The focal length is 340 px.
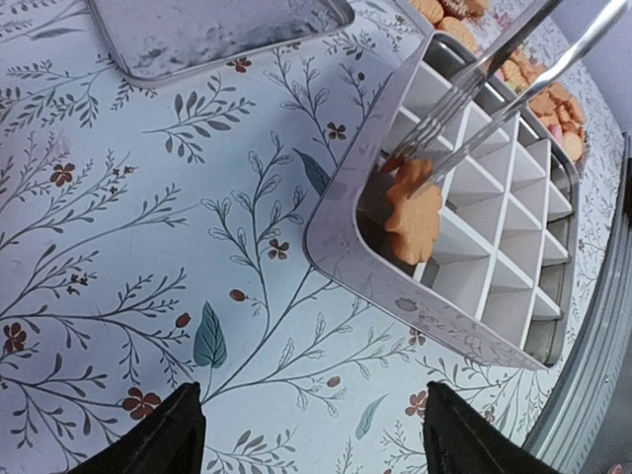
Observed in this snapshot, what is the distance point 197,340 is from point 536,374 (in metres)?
0.280

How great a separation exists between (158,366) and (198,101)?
0.487 ft

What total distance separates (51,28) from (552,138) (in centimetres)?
39.2

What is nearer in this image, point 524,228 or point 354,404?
point 354,404

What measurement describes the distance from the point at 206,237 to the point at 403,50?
0.225 metres

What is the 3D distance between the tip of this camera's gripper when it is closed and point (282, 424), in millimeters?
85

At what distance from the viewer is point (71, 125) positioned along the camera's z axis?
0.151 meters

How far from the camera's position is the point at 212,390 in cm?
15.2

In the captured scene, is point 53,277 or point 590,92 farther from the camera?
point 590,92

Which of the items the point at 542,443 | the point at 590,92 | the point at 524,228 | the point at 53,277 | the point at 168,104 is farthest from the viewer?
the point at 590,92

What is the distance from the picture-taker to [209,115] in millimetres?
182

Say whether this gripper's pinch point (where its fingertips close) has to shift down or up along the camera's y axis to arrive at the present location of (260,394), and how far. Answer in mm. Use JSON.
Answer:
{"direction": "down", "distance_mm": 32}

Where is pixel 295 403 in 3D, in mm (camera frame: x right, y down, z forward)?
(-9, 92, 165)

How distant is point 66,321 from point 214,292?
0.263ft

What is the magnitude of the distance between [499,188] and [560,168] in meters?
0.116

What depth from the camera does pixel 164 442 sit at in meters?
0.065

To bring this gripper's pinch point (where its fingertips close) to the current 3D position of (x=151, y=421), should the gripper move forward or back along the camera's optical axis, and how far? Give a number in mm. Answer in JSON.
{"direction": "back", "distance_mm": 26}

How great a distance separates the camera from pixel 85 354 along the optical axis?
0.434ft

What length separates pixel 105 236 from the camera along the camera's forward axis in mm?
148

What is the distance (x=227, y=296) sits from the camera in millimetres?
165

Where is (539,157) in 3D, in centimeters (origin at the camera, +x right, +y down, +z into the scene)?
(17.9, -5.9, 22.0)

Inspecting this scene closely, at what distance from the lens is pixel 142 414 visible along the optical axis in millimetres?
136

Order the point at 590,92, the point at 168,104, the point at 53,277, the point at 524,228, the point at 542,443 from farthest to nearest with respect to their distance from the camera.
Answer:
the point at 590,92
the point at 542,443
the point at 524,228
the point at 168,104
the point at 53,277

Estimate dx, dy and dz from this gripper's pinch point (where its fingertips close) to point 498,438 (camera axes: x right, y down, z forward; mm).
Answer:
(41, -5, -36)

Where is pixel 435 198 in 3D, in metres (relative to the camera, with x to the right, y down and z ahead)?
(0.059, -0.016, 0.154)

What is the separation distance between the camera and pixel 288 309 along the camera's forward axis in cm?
17.5

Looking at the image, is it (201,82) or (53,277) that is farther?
(201,82)
